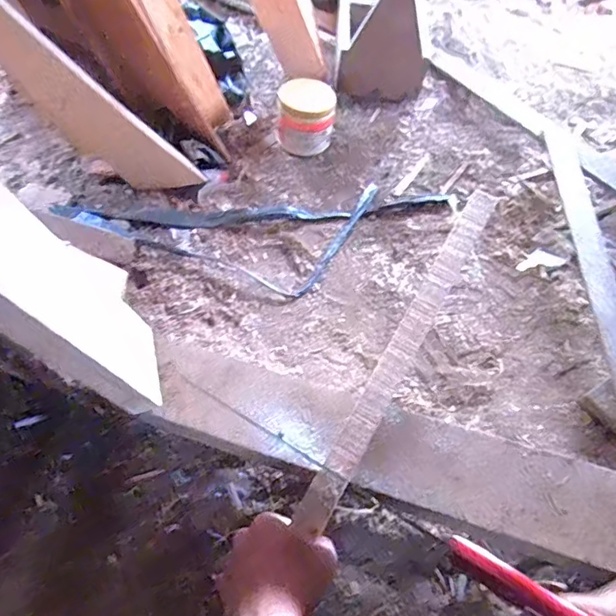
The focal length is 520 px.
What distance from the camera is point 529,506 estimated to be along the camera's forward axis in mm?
476

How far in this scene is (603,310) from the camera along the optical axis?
69.1 centimetres

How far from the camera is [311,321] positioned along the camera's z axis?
29.33 inches

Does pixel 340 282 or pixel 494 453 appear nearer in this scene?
pixel 494 453

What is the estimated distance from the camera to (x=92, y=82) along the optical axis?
667 millimetres

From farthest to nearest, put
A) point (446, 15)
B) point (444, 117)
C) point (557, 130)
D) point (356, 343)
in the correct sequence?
point (446, 15)
point (444, 117)
point (557, 130)
point (356, 343)

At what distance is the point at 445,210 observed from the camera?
889 mm

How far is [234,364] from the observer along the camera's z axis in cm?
57.2

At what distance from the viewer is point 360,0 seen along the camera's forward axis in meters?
1.037

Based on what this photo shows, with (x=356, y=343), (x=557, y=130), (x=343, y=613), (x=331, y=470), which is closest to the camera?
(x=331, y=470)

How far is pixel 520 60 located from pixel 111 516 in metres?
1.144

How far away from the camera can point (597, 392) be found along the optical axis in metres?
0.645

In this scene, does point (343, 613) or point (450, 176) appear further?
point (450, 176)

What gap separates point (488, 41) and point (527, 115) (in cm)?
30.9

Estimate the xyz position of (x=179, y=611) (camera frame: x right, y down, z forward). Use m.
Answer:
(-0.130, 0.307, 0.524)

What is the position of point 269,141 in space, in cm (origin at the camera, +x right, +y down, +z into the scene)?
(-7.1, -30.7, 95.6)

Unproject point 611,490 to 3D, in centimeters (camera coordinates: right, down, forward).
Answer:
(27.9, 16.8, 47.6)

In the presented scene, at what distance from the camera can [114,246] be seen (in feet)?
2.405

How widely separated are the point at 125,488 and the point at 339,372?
29.8 centimetres

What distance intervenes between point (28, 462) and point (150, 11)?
24.12 inches

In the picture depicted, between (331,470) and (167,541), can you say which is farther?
(167,541)

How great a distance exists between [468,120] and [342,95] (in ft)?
0.837

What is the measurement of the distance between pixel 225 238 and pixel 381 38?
490mm
